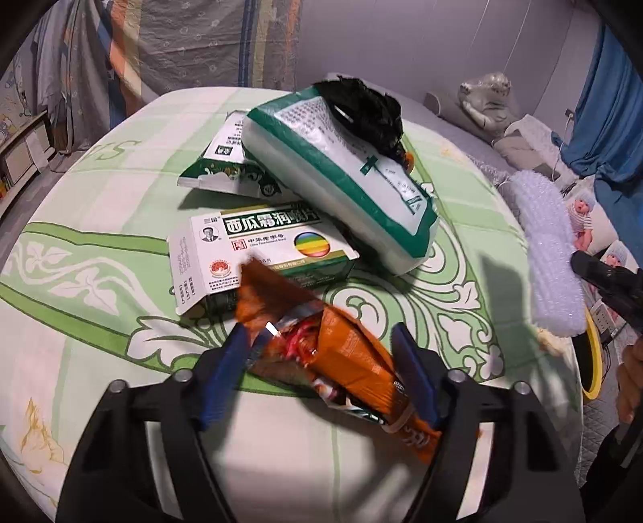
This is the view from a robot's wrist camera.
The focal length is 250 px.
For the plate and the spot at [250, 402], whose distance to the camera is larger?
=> I can't spot any plate.
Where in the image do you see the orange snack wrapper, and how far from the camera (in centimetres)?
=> [341, 354], 9.7 cm
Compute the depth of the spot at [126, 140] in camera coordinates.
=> 22.8 cm
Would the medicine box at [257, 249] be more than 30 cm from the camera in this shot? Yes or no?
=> No
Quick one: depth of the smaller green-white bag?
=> 18.3 cm
